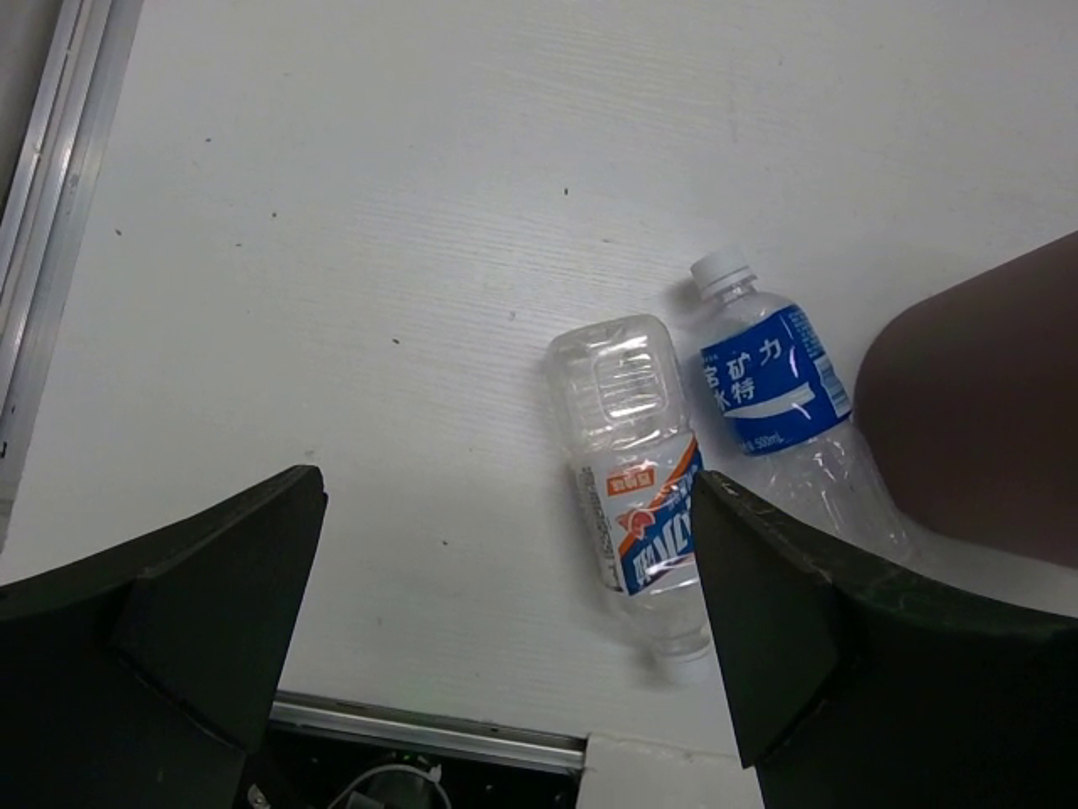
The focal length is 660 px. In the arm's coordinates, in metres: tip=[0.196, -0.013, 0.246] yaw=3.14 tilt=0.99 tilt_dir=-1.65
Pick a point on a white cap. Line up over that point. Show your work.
White cap: pixel (725, 268)
Where the gripper would land: (471, 480)
Error right in the picture ≈ 0.136 m
Error up in the picture ≈ 0.115 m
Picture right, in the arm's axes = (cos(yaw), sin(yaw)) = (cos(3.14), sin(3.14)) = (-1.000, 0.002)
Picture up, in the arm's axes = (-sin(yaw), cos(yaw)) = (-0.002, -1.000)
Move = error right × picture right + error up × picture up = 0.136 × (-1.000, 0.002) + 0.115 × (-0.002, -1.000) = (-0.136, -0.115) m
Goal = tip + move = (0.196, -0.013) + (-0.136, -0.115) = (0.060, -0.128) m
Length of the move = √((-0.136)² + (-0.115)²) = 0.178 m
Already lined up (within 0.02 m)? 0.178 ≥ 0.02, so no
